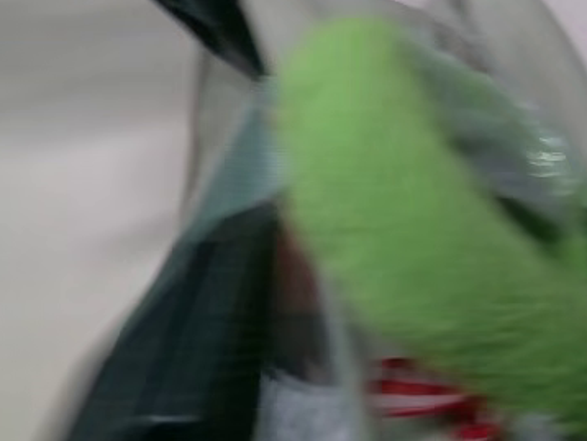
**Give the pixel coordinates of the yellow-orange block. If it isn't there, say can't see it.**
can't see it

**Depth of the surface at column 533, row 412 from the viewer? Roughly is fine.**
82 millimetres

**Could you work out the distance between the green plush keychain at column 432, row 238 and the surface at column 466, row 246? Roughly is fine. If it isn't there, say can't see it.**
5 millimetres

